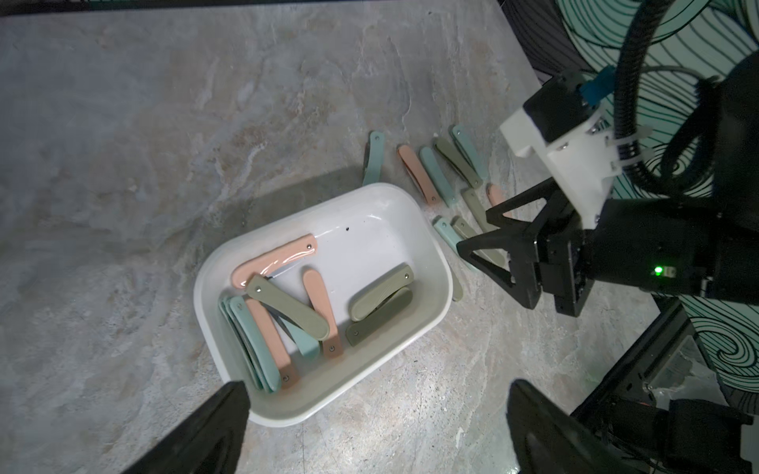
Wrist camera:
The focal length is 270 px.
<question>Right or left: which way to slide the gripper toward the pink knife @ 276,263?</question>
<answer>left</answer>
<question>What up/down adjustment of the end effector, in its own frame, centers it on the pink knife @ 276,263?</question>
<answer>6.8 cm down</answer>
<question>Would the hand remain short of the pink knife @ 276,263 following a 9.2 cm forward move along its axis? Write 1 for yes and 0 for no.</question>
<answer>1</answer>
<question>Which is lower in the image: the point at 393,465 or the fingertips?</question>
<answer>the point at 393,465</answer>
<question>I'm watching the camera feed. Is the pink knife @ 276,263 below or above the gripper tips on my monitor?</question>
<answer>above</answer>
